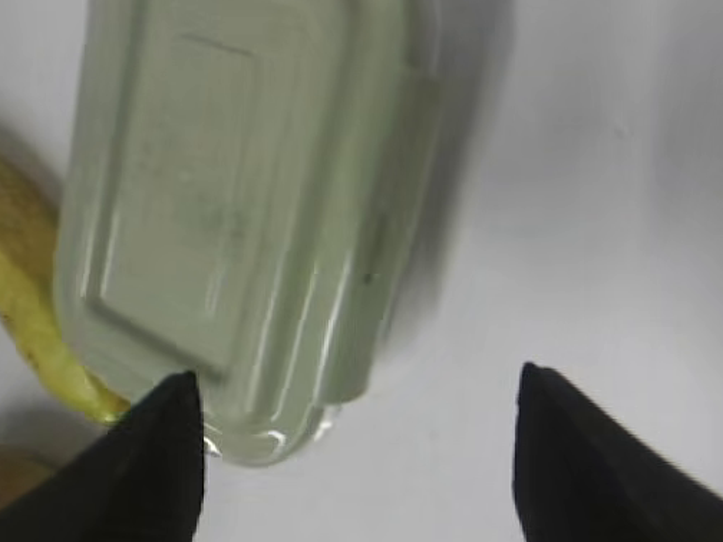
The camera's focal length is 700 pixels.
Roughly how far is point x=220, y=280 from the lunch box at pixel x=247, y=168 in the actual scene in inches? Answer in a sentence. distance from point x=220, y=280 to the lunch box at pixel x=247, y=168 is roughly 1.2 inches
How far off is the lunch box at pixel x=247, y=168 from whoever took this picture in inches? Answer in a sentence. The z-distance from the camera to the lunch box at pixel x=247, y=168 is 6.6 inches.
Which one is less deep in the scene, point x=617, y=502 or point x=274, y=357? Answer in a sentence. Of point x=274, y=357 and point x=617, y=502, the one nearer the lens is point x=617, y=502.
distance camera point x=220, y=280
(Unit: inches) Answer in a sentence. Point x=220, y=280 appears at a camera distance of 7.0 inches.
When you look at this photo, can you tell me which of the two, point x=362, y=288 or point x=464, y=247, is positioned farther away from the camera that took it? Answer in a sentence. Comparing how far point x=362, y=288 and point x=464, y=247 are from the camera, the farther is point x=464, y=247.
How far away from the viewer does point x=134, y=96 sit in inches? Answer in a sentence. From the viewpoint of this photo, point x=134, y=96 is 7.3 inches away.
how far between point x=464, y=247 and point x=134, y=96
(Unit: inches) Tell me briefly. Straight-line distance, point x=464, y=247 to point x=134, y=96: 3.9 inches.
